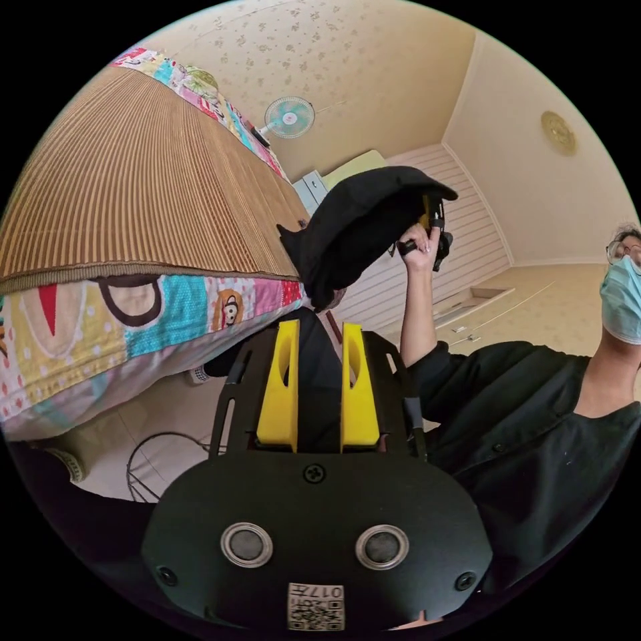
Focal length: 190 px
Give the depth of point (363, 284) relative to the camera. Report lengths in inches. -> 106.7 in
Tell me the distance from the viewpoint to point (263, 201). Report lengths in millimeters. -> 582 mm
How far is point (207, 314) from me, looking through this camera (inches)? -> 9.3 in
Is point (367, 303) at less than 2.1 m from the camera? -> no
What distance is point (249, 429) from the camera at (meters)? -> 0.062 m
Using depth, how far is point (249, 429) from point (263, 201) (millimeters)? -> 748 mm
